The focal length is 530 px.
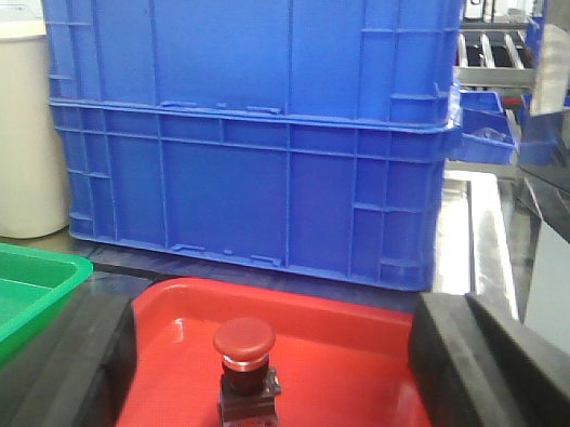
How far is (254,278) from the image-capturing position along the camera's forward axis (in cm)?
54.7

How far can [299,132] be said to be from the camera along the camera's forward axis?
0.49 meters

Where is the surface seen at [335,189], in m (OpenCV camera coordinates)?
(0.048, -0.022, 0.503)

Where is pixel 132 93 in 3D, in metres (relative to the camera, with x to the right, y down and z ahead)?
(-0.154, -0.121, 0.534)

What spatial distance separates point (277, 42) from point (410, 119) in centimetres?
13.5

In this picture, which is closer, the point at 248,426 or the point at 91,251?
the point at 248,426

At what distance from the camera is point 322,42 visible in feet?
1.51

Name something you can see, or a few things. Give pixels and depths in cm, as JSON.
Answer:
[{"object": "glossy red tray", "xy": [343, 320], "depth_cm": 43.4}, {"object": "red-capped push-button", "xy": [247, 385], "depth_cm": 32.6}]

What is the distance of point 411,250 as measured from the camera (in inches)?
19.83

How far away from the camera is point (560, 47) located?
68.7cm

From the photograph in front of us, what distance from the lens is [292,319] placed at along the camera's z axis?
1.467 ft

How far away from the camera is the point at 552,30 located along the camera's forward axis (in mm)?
681

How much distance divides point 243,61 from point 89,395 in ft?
1.44

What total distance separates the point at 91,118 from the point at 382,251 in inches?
12.87

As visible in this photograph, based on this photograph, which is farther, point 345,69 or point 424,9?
point 345,69

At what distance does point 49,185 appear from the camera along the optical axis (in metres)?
0.61

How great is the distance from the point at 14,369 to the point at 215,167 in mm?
456

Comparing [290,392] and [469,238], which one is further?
[469,238]
